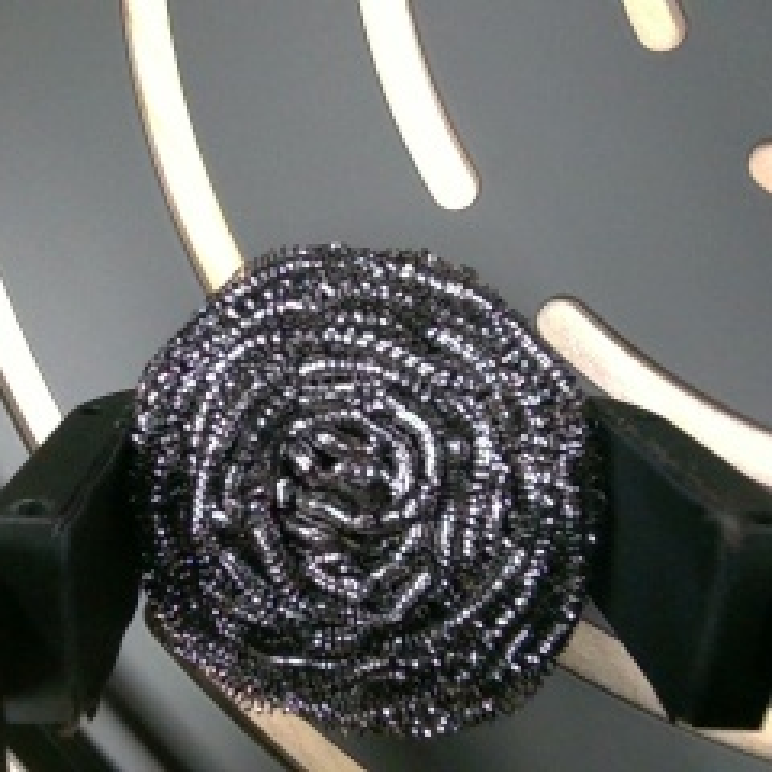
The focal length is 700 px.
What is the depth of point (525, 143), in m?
0.115
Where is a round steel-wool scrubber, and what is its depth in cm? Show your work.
Position in the image: (368, 493)
Opposite edges: (346, 727), (381, 252)
Apparent size = √((381 - 346)² + (727 - 252)²) = 476 px
Physical size ≈ 5.3 cm
Distance from the camera = focal length · physical size / apparent size = 700 · 5.3 / 476 = 7.8 cm
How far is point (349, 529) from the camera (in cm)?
7.4
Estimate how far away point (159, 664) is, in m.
0.120
